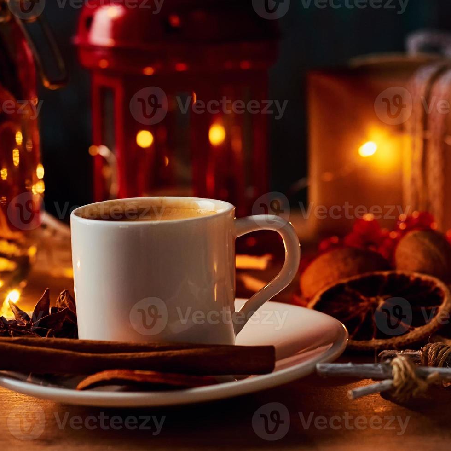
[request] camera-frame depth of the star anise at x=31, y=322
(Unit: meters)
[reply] The depth of the star anise at x=31, y=322 is 0.422 meters.
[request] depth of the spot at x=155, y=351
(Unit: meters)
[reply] The depth of the spot at x=155, y=351 is 0.382 meters.
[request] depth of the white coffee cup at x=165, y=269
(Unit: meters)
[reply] The depth of the white coffee cup at x=165, y=269 is 0.388 meters.
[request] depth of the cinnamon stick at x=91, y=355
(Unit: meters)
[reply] The depth of the cinnamon stick at x=91, y=355 is 0.379 meters.
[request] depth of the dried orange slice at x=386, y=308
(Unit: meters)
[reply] The depth of the dried orange slice at x=386, y=308 is 0.455 meters.
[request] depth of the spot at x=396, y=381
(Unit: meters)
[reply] The depth of the spot at x=396, y=381 is 0.373 meters.
